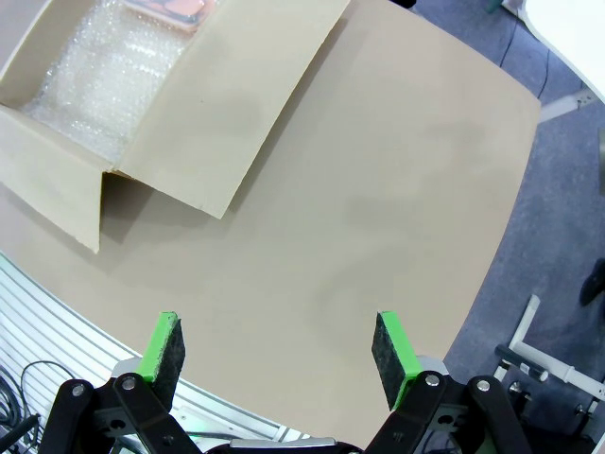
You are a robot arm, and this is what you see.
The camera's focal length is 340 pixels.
I need to know if the spot at (x=325, y=350) is closer than 210 mm to the camera. Return JSON.
=> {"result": false}
Give the depth of the spot at (x=123, y=28) relative to the camera. Measure in millimetres. Roughly is fine. Return JSON.
=> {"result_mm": 382}
Given 700 mm, is the spot at (x=285, y=395) nearer the camera than that? Return JSON.
=> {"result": true}
what is distance of the spot at (x=31, y=106) to the camera
Measure in millimetres. Roughly is fine. Return JSON.
=> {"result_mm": 360}
How far does the camera sit from the spot at (x=497, y=73) in millimetres? Roughly is fine. Return JSON.
=> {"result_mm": 420}
What's the z-distance of the spot at (x=107, y=14) from the camera in millimetres? Roughly is fine. Return JSON.
=> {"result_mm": 379}
Range to the spot at (x=353, y=337) in millimetres? Roughly is fine. Return JSON.
=> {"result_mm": 416}
